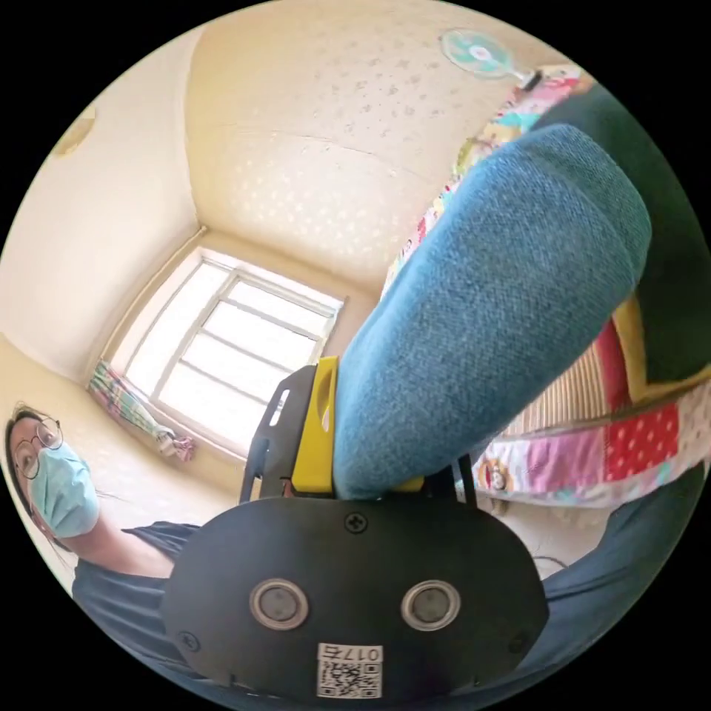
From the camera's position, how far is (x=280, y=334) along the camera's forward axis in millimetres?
2143

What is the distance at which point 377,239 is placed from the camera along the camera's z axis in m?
1.666

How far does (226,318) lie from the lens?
200.1 centimetres

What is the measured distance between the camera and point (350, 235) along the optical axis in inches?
67.70

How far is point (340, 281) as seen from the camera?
7.606ft

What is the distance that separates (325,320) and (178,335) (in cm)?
169.3

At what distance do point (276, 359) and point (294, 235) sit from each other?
132.3cm

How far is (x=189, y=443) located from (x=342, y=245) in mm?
2239

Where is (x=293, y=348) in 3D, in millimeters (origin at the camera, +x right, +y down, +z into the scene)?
(-611, -154, 2137)

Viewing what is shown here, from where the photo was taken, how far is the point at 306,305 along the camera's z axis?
232.0 centimetres

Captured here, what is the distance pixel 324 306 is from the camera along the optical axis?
232.4 centimetres

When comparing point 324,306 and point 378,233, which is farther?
point 324,306

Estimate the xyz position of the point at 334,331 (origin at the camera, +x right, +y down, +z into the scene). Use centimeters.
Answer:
(-17.8, -32.6, 212.0)

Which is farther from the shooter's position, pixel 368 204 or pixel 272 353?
pixel 272 353

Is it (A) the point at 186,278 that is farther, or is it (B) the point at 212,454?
(A) the point at 186,278

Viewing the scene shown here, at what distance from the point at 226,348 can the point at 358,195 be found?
6.133 ft

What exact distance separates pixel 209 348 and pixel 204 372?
255 millimetres

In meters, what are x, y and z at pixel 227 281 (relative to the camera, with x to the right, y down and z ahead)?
(-1.477, -0.961, 2.098)

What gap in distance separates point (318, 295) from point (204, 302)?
1342 millimetres

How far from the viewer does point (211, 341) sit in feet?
6.126

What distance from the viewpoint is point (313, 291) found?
2170 millimetres
